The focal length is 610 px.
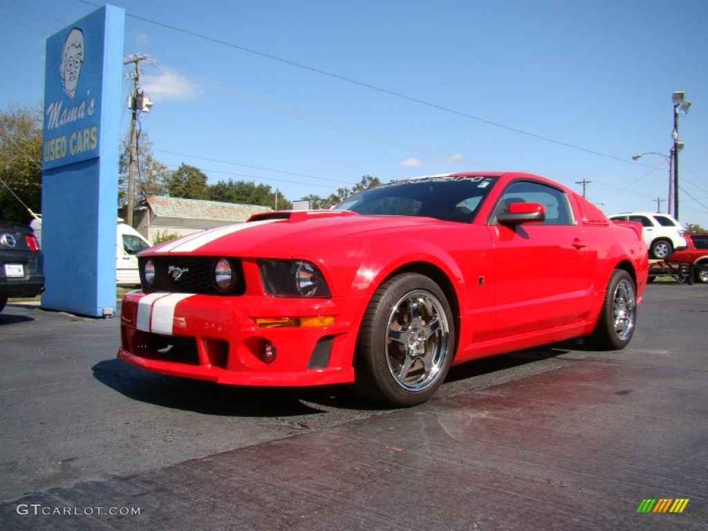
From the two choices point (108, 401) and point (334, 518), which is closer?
point (334, 518)

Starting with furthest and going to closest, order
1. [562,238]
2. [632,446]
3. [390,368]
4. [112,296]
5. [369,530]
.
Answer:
[112,296]
[562,238]
[390,368]
[632,446]
[369,530]

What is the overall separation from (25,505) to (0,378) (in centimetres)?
230

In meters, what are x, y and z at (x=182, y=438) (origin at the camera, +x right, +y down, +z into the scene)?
(-0.77, 0.77, 2.72)

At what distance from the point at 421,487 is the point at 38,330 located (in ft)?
18.2

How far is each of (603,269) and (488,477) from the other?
313 cm

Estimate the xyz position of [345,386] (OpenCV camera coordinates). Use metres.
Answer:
(-0.05, 0.73, 3.68)

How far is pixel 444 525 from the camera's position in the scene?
6.16 feet

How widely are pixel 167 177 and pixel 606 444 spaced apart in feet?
175

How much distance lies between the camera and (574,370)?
437 centimetres

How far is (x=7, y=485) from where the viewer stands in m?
2.18

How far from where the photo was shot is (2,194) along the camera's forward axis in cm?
3903

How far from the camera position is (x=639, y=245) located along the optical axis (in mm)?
5586

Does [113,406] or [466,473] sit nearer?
[466,473]

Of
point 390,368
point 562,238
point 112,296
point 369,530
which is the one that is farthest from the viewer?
point 112,296

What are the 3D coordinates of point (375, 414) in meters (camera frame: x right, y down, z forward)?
(0.11, 0.77, 3.15)

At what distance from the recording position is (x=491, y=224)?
395 cm

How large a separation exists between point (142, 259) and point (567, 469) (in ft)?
8.48

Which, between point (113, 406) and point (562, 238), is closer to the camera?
point (113, 406)

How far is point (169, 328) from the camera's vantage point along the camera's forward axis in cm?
309

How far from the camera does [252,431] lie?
9.28 feet

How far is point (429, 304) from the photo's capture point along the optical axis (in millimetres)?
3396

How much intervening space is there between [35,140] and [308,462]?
1695 inches
